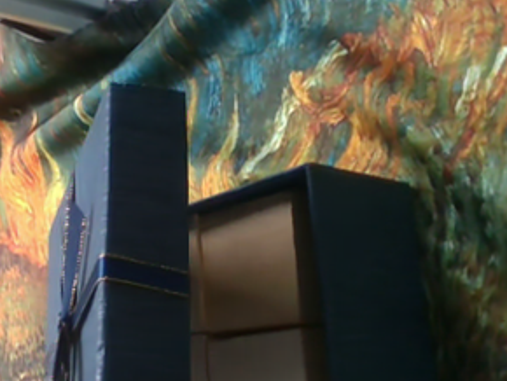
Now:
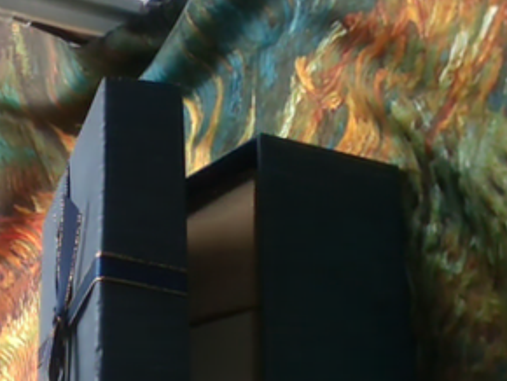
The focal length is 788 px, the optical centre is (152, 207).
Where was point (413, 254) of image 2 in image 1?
[431, 268]
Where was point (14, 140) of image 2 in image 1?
out of view
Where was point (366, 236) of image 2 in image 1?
[393, 254]
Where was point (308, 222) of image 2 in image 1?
[352, 246]
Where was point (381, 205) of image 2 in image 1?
[401, 223]
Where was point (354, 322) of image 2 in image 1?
[390, 334]
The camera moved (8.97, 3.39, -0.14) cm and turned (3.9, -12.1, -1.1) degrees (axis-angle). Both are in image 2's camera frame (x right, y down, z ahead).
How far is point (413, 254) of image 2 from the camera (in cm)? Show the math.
Match in image 1: (431, 268)
Lens distortion: small
Without the rotation = (431, 268) rotated by (-3.9, 12.1, 1.1) degrees = (638, 340)
Parallax in x = 638 − 413 = 225 px
Pixels from centre = 638 − 152 = 486 px
Depth = (focal length × move right − pixels from centre × move ahead) ÷ parallax = (788 × 8.97 − 486 × (-0.14)) ÷ 225 = (7068.36 − (-68.04)) ÷ 225 = 7136.4 ÷ 225 = 31.7 cm
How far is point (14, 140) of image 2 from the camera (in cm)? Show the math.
Match in image 1: out of view, so can't triangulate
Estimated depth ≈ 70.8 cm
